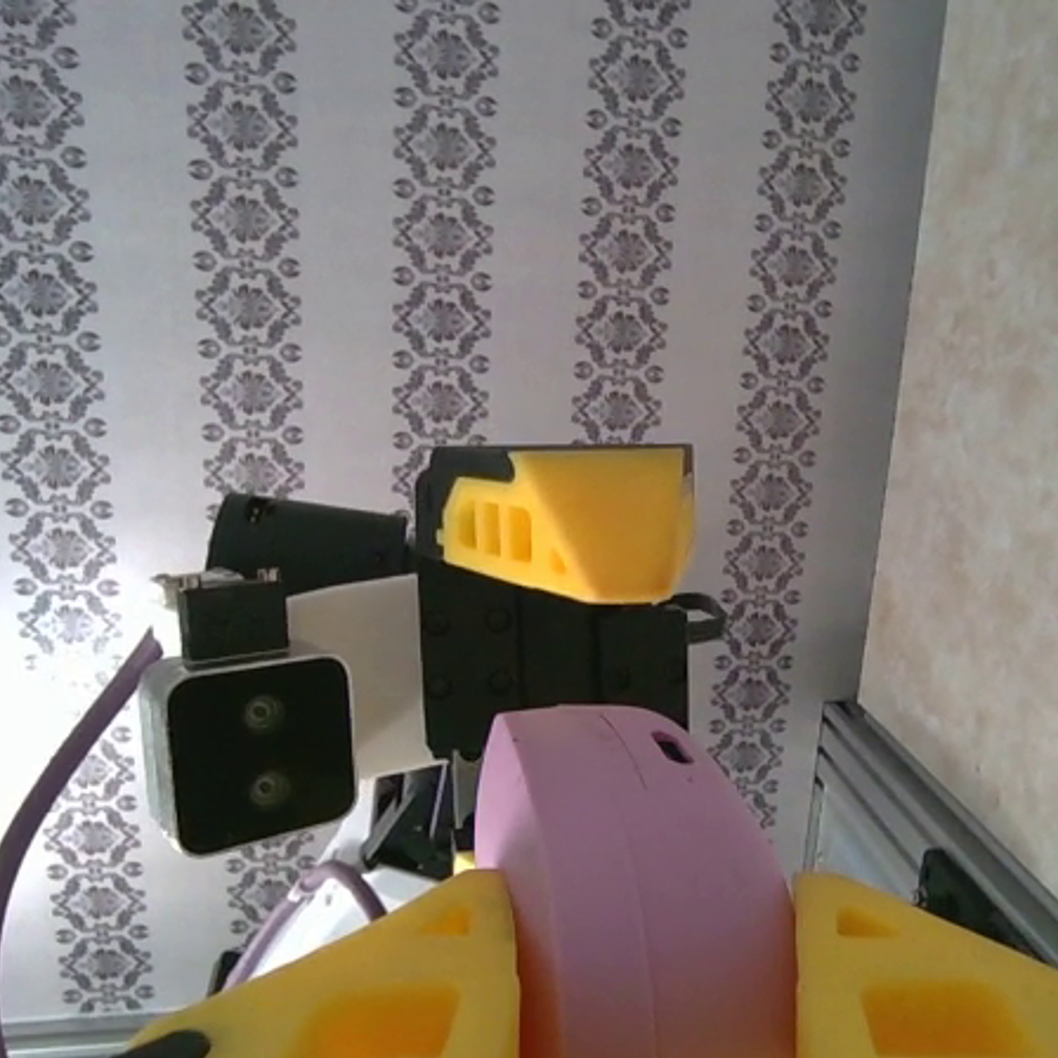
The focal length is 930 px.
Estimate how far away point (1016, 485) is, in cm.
54.2
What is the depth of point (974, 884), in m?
0.57
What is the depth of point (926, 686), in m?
0.65
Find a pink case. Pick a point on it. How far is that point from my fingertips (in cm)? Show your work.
Where the fingertips would meet: at (660, 927), depth ≈ 9.3 cm
Pink case: at (645, 879), depth ≈ 8.2 cm
Ahead = object depth − fingertip depth = 8.2 − 9.3 = -1.1 cm
Right of the fingertips ≈ -0.1 cm
Down from the fingertips ≈ -0.9 cm
Distance = √(ahead² + right² + down²) = √((-1.1)² + (-0.1)² + (-0.9)²) = 1.4 cm
